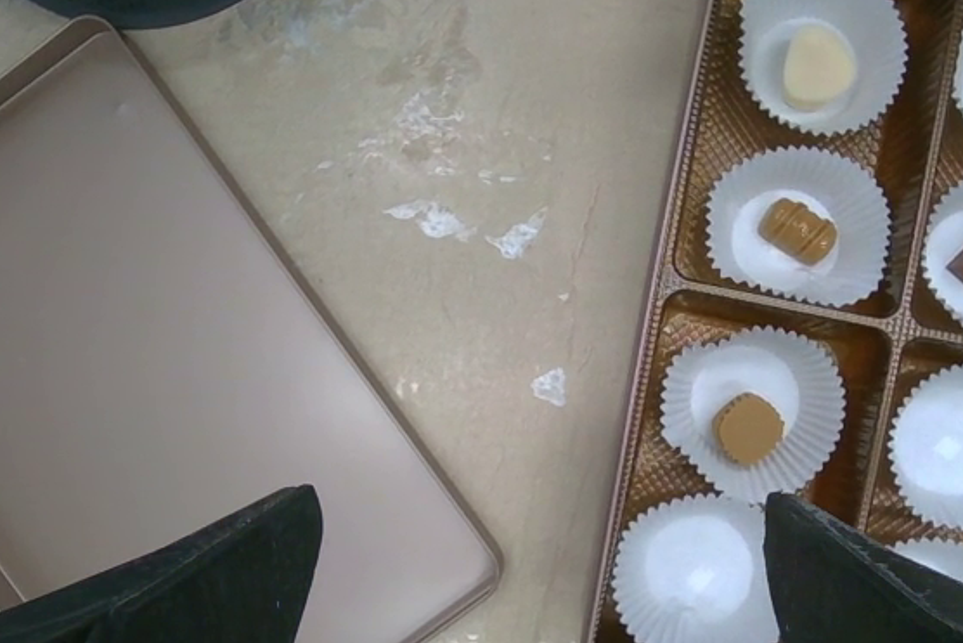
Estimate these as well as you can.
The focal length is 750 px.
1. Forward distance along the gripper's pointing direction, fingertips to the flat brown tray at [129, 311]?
about 178 mm
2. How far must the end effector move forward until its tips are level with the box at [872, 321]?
about 134 mm
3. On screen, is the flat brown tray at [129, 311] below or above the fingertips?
above
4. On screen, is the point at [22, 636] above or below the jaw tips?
below
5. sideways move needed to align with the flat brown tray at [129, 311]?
204 mm left
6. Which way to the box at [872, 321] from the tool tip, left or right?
right
